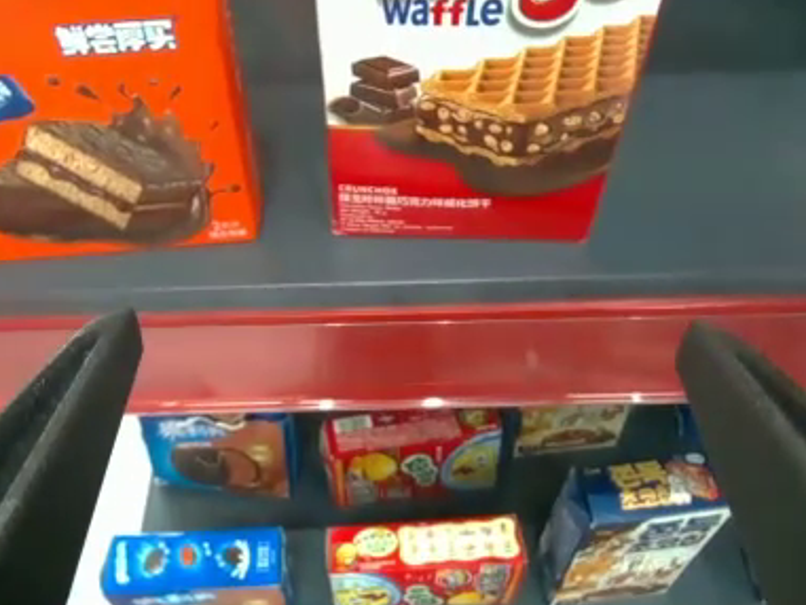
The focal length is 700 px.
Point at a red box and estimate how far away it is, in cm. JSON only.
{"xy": [426, 563], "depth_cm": 51.1}
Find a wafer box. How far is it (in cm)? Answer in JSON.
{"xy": [483, 75], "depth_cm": 20.7}
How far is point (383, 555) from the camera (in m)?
0.515
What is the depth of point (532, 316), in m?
0.250
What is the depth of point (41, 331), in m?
0.248
